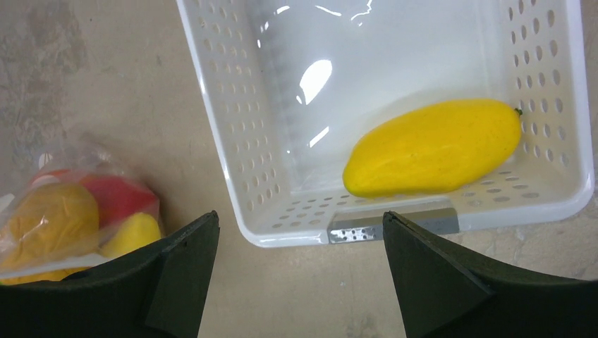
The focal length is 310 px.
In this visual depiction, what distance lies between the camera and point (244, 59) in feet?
0.836

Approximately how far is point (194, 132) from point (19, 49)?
256mm

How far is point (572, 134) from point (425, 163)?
0.239 ft

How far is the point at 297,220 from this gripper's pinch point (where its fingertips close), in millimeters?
82

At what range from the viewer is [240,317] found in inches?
13.85

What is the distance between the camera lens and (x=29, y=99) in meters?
0.376

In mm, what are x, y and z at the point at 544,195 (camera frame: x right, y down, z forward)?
(134, 13, 170)

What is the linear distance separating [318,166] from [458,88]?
13.0 cm

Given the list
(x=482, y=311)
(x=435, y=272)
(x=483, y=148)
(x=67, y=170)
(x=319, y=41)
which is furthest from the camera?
(x=67, y=170)

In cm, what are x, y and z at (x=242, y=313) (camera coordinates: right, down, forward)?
(-7.1, 16.1, 34.9)

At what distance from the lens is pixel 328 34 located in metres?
0.253

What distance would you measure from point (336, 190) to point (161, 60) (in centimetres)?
21.8

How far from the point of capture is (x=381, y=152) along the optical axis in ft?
0.679

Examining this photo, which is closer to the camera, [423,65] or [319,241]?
[319,241]

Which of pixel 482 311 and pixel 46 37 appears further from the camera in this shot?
pixel 46 37

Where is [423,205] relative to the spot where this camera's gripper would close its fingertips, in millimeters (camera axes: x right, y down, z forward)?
(78, -5, 49)

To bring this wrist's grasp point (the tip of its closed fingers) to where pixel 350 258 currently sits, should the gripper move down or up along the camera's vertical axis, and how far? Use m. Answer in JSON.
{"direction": "down", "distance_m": 0.055}

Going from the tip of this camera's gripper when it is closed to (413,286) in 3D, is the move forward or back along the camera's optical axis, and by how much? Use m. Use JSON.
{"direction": "back", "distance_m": 0.043}

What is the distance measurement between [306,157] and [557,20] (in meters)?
0.191

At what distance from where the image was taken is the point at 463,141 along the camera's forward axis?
0.187 metres

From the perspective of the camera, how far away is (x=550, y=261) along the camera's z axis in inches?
9.52

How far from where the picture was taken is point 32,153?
0.396m

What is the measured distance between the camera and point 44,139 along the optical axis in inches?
15.12

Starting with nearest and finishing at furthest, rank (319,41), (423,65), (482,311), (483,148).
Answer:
(482,311)
(483,148)
(423,65)
(319,41)

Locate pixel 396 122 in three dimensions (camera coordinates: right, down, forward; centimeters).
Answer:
(6.4, -3.5, 21.5)

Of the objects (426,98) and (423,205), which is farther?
(426,98)

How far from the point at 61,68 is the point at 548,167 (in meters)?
0.471
